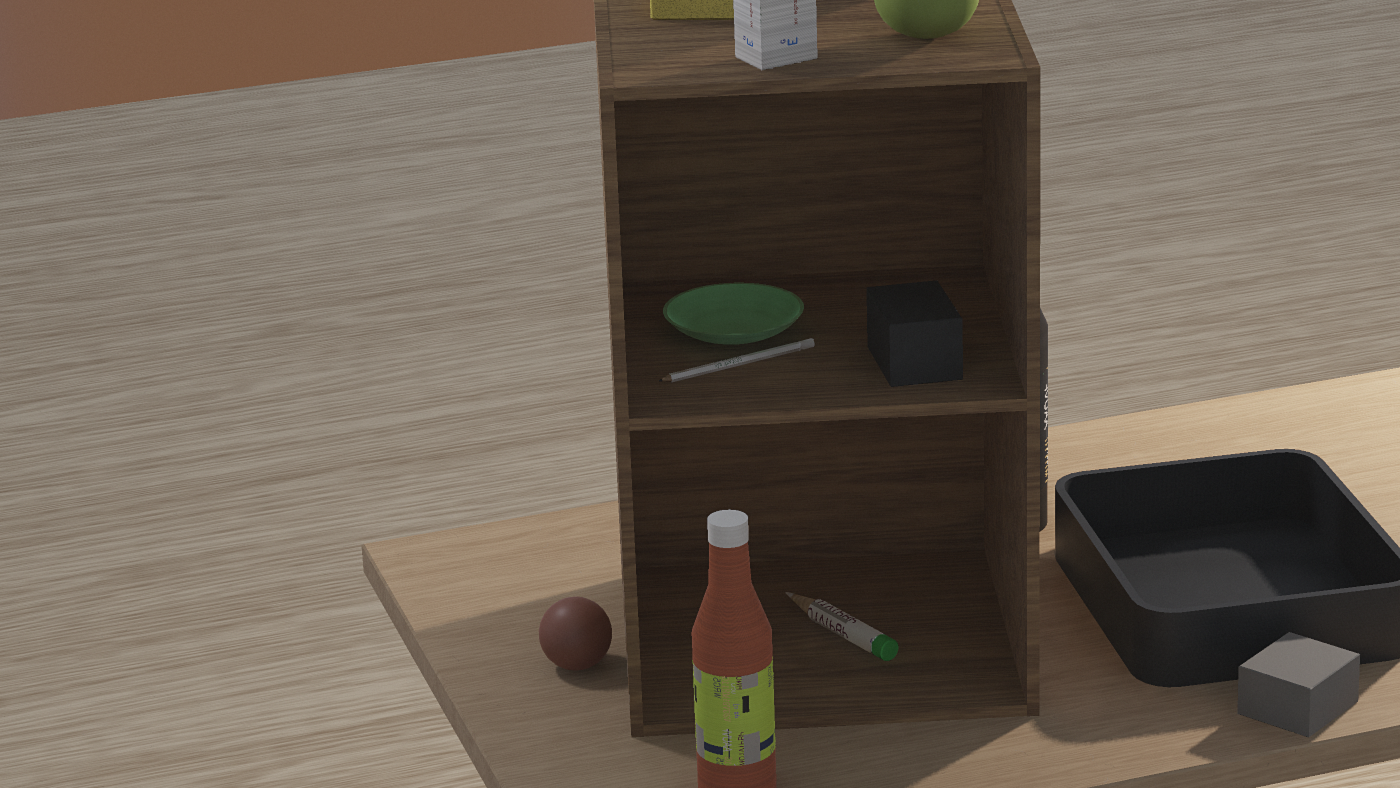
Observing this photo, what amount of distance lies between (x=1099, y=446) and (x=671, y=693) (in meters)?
0.616

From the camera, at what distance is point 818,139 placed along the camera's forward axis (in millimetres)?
2949

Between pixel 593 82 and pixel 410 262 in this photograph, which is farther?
pixel 593 82

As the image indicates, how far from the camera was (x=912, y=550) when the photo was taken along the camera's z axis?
10.169ft

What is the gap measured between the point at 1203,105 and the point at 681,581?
4.083 meters

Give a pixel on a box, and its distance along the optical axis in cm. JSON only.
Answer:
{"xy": [914, 333], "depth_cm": 275.3}

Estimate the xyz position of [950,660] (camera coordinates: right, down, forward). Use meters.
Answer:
(0.203, 0.216, 2.916)

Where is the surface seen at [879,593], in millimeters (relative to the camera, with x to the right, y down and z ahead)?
(151, 168, 3032)

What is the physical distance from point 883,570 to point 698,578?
15.8cm

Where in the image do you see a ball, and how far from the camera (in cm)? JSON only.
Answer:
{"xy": [575, 633], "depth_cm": 290.9}

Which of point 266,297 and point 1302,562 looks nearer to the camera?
point 1302,562

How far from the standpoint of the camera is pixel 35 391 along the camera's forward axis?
19.208 ft

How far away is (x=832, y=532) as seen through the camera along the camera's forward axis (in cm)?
308.9

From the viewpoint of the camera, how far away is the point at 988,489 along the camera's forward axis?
3.044 meters

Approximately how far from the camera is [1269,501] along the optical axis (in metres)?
3.147

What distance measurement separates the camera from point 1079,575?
3.030 meters

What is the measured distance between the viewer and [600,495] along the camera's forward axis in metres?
5.405

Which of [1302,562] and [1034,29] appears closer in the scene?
[1302,562]

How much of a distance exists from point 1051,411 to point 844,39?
9.736 feet
